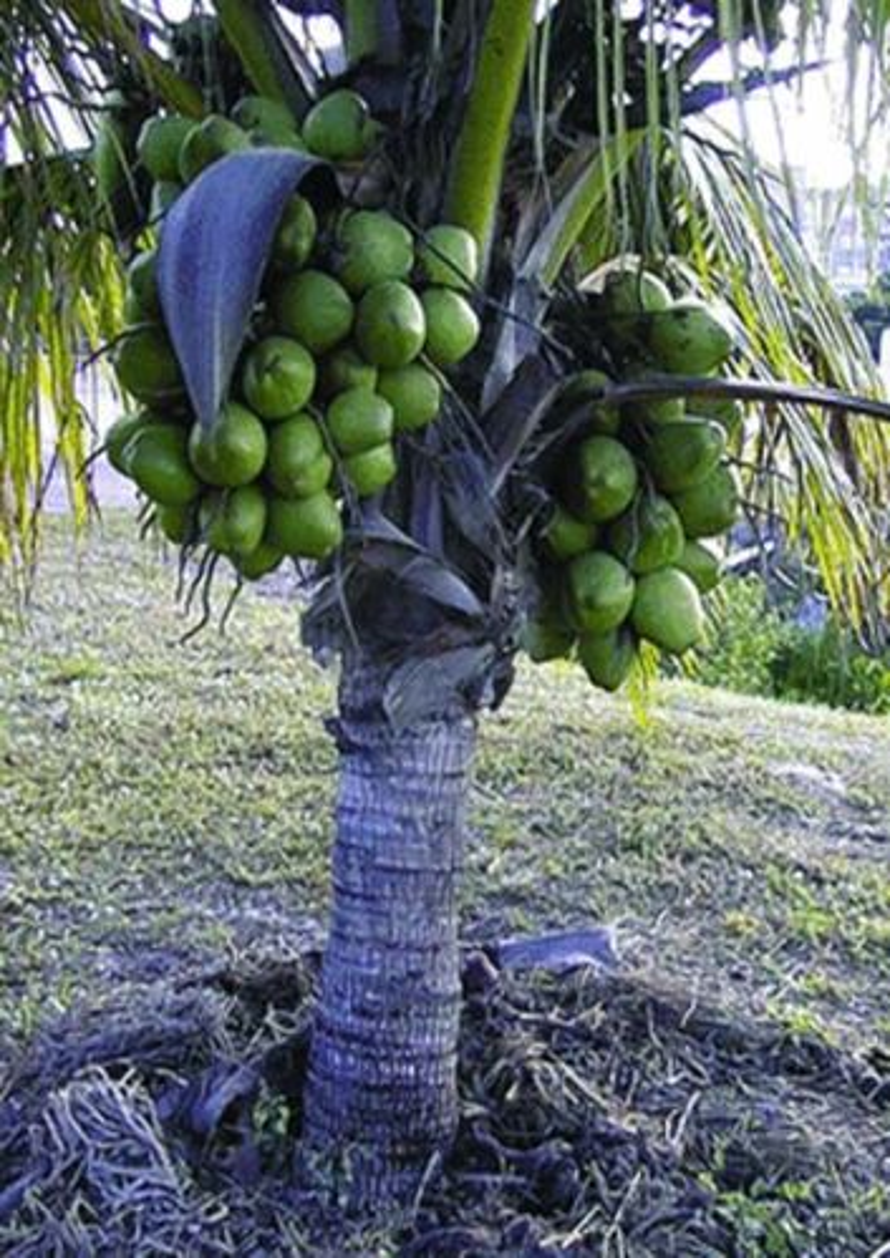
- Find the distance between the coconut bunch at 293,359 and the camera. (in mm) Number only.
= 4723
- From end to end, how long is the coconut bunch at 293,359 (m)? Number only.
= 0.989
